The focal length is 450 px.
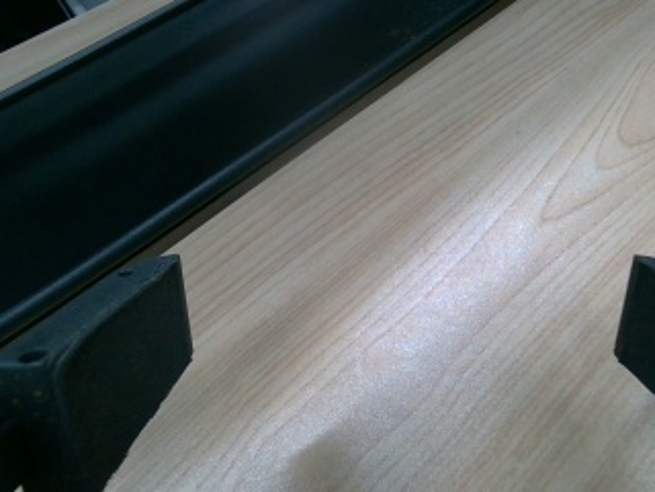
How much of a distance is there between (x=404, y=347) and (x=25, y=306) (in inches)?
6.23

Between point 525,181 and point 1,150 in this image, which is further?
point 1,150

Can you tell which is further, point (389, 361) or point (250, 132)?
point (250, 132)

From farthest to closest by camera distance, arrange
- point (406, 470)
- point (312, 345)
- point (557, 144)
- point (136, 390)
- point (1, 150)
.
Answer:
point (1, 150)
point (557, 144)
point (312, 345)
point (406, 470)
point (136, 390)

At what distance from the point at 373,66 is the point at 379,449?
8.01 inches

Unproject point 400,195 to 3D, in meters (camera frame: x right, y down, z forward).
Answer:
(0.034, -0.023, 0.207)

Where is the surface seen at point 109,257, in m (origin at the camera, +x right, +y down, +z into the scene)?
(-0.097, 0.005, 0.206)

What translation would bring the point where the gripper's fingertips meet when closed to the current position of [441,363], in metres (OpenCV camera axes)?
(0.023, 0.034, 0.041)

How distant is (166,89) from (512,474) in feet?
0.920

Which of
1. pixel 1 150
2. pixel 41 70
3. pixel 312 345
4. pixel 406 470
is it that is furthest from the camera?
pixel 41 70

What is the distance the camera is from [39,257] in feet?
0.697

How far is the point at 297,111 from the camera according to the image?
24.1 centimetres

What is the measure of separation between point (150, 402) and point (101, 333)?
0.020 meters

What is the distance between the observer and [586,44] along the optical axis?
247 millimetres

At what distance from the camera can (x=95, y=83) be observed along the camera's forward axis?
1.049 ft

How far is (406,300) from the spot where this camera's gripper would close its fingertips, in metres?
0.063

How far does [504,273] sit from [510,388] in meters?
0.046

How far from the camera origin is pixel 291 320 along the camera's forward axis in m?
0.179

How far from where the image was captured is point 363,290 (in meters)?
0.180

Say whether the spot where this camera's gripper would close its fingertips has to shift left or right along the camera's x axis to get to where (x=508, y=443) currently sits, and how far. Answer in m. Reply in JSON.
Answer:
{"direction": "right", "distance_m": 0.039}

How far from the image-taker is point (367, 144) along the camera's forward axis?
0.234 m

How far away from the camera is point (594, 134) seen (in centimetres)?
20.4

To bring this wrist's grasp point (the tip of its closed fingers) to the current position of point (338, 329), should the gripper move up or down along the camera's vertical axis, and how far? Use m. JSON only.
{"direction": "down", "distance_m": 0.024}

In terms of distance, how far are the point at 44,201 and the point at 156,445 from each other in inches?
5.99

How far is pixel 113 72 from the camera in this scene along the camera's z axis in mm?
324

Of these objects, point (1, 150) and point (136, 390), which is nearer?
point (136, 390)

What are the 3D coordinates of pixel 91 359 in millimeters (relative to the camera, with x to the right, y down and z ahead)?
(-34, 16, 66)
